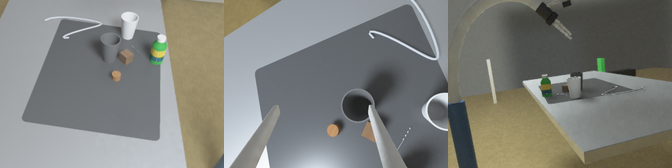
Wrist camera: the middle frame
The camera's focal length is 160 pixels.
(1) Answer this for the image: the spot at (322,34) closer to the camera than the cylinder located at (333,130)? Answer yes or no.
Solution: no
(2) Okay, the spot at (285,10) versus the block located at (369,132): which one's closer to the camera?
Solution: block located at (369,132)
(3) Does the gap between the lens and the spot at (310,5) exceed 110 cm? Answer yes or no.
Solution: no
